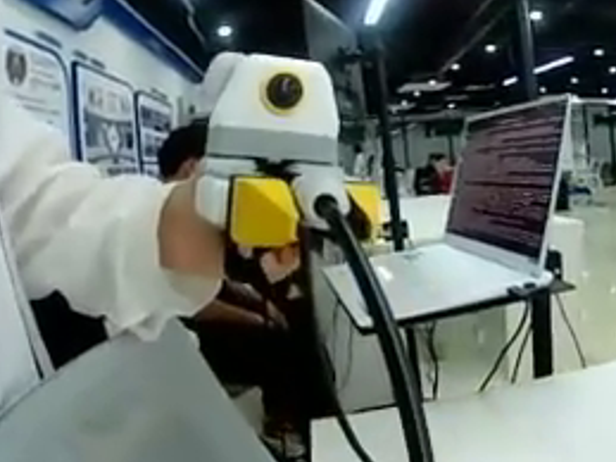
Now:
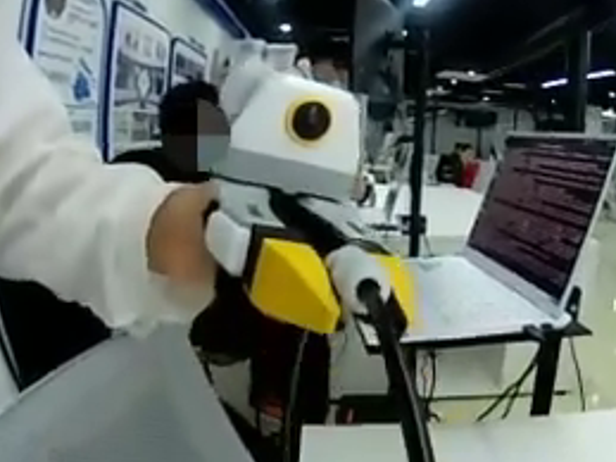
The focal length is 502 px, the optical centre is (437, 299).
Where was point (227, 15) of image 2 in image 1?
[184, 62]
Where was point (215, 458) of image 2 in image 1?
[227, 447]
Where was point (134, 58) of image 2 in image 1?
[100, 115]
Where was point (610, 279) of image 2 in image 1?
[602, 262]
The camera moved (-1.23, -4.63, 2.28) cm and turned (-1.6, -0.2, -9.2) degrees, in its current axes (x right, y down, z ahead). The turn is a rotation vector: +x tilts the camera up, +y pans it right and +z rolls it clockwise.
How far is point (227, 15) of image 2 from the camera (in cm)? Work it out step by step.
Same point in image 1: (184, 62)
Lens distortion: too large to triangulate
Depth ~ 349.5 cm
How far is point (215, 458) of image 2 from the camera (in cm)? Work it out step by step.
Same point in image 1: (227, 447)
Lens distortion: too large to triangulate
Depth ~ 37.9 cm
